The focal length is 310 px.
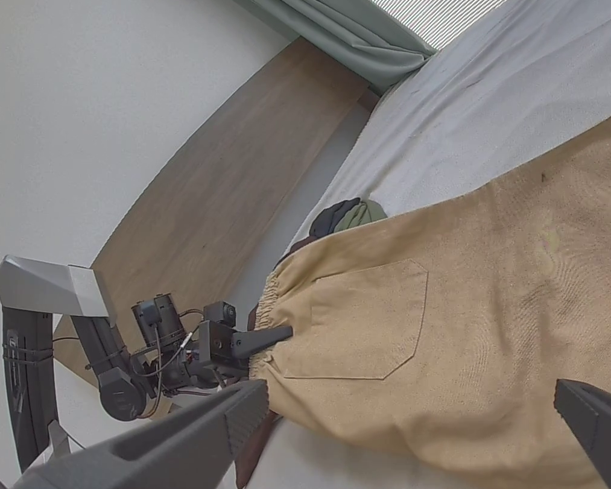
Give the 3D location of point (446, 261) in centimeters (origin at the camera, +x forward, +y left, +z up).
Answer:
(24.5, -11.6, -1.6)

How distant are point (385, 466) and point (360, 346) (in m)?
0.102

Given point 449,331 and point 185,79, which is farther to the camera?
point 185,79

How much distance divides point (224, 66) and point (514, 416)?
1370mm

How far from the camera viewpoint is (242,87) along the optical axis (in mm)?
1143

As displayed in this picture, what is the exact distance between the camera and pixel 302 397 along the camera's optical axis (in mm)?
247

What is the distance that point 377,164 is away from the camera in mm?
688

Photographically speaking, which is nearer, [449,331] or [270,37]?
[449,331]

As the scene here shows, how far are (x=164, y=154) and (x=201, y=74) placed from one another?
0.357 meters

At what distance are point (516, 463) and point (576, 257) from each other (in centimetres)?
12.8

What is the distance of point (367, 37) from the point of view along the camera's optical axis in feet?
3.556

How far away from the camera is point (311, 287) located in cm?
33.1

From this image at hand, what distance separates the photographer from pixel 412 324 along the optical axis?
23.3cm

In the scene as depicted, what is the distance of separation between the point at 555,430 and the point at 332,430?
15.0 cm

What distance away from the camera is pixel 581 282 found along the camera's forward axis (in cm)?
13.4

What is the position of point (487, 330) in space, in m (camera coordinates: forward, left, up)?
(0.178, -0.115, -0.059)

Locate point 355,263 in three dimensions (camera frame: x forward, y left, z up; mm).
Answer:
(313, -49, -20)

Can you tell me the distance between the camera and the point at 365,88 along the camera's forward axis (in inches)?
51.26

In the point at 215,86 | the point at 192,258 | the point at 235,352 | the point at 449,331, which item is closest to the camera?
the point at 449,331

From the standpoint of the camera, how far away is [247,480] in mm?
434

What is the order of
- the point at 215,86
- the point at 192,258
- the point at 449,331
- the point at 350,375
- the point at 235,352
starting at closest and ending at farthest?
the point at 449,331 < the point at 350,375 < the point at 235,352 < the point at 192,258 < the point at 215,86

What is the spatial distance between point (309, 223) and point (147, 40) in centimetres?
98.6

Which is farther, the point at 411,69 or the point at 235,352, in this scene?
the point at 411,69
